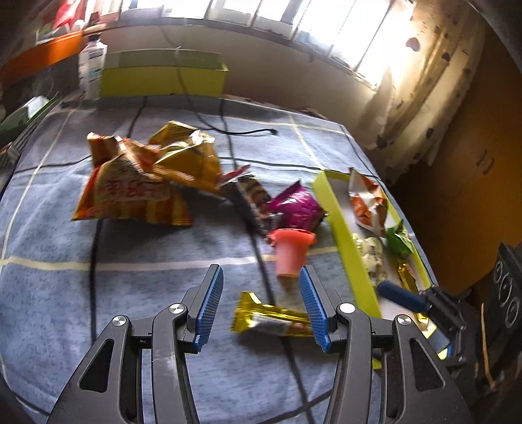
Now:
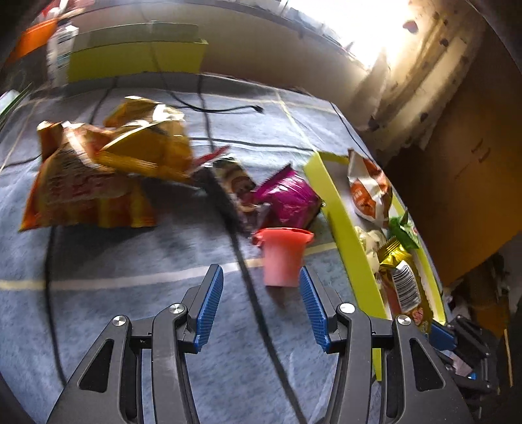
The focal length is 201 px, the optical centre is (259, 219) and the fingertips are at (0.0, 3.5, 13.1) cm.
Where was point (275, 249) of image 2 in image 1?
[285, 247]
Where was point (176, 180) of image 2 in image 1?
[209, 191]
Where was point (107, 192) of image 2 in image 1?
[155, 196]
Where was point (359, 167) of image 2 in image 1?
[358, 183]
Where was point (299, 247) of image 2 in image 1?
[305, 245]
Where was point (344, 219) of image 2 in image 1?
[343, 227]
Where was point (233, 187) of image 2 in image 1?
[253, 198]
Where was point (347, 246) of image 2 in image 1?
[346, 249]
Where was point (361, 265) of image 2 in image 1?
[357, 266]
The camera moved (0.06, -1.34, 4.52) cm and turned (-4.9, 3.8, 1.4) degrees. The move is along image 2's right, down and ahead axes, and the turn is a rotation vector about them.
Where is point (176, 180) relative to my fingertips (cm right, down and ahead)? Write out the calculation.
Same point in image 1: (209, 191)
Lens distortion: too large to triangulate
Depth by eye ≈ 15.2 cm
Right of the camera ≈ -6.7 cm
Down from the camera ≈ -3.2 cm
From the fingertips = (right, down, depth) - fingertips = (-6.7, -3.2, 15.2) - (0.0, 3.5, 13.1) = (-6.7, -6.7, 2.1) cm
Would the fingertips close on that exact spot? no
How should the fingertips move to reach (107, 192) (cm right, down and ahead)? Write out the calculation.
Same point in image 1: (155, 196)
Lens distortion: too large to triangulate
Depth by eye ≈ 11.1 cm
Right of the camera ≈ -10.7 cm
Down from the camera ≈ -1.9 cm
From the fingertips = (right, down, depth) - fingertips = (-10.7, -1.9, 11.1) - (0.0, 3.5, 13.1) = (-10.7, -5.4, -2.0) cm
Would the fingertips close on that exact spot? no
